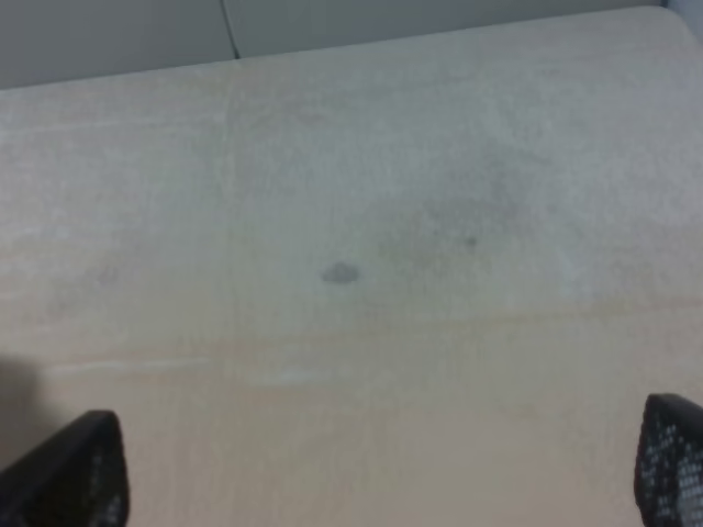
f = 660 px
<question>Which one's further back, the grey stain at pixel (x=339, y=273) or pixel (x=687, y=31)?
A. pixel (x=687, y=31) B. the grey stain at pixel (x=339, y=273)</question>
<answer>A</answer>
